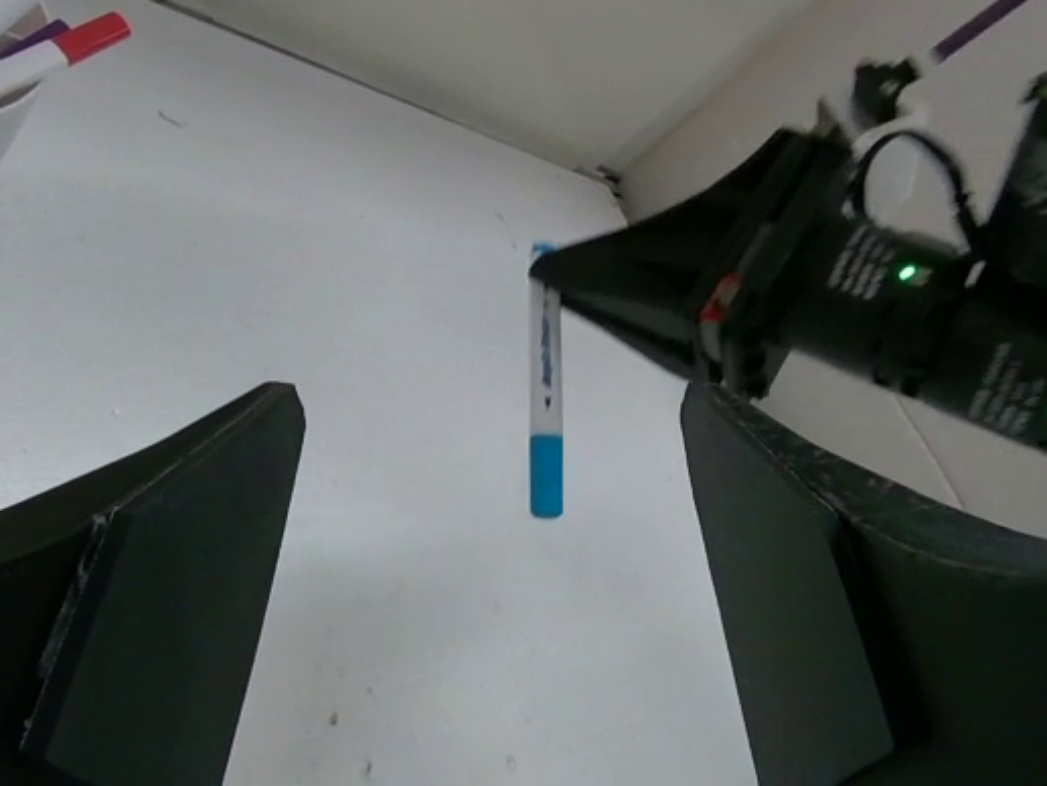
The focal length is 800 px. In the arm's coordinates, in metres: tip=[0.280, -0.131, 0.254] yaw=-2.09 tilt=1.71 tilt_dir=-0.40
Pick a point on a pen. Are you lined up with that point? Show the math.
Pen: at (547, 381)
Where the gripper would land if lowered straight down: (25, 770)
Gap right in the picture ≈ 0.094 m
Gap up in the picture ≈ 0.123 m
Picture right, in the arm's axes = (cos(yaw), sin(yaw)) = (cos(-2.09), sin(-2.09)) = (-0.496, -0.868)
Picture up, in the arm's axes = (-sin(yaw), cos(yaw)) = (0.868, -0.496)
Move = gap right · picture right + gap up · picture up = 0.094 · (-0.496, -0.868) + 0.123 · (0.868, -0.496) = (0.060, -0.143) m
New position = tip + move = (0.280, -0.131) + (0.060, -0.143) = (0.340, -0.274) m
Length of the move = √(0.060² + (-0.143)²) = 0.155 m
Lined up (within 0.02 m)? 0.155 ≥ 0.02, so no
